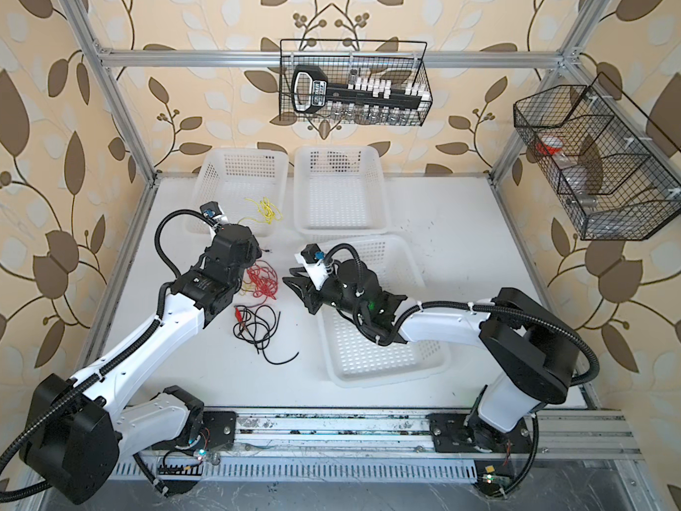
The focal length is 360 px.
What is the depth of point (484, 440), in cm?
64.7
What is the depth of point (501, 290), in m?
0.515
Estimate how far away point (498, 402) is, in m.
0.583
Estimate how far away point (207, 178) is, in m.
1.119
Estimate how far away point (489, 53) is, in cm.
92.5
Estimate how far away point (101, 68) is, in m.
0.943
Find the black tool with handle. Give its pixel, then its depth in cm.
(312, 92), 85.6 cm
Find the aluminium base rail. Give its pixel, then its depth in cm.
(238, 443), 74.0 cm
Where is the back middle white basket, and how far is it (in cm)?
(339, 191), 118.4 cm
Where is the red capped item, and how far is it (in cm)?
(549, 145), 81.8 cm
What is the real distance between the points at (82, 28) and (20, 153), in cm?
35.8
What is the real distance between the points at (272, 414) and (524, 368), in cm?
53.3
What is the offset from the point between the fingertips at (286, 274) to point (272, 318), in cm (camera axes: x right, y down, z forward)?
-3.6, 11.7, 6.2
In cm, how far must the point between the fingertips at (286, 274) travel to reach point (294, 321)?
15.2
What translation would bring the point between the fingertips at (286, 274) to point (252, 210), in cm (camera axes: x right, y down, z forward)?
-7.8, -14.6, 1.8
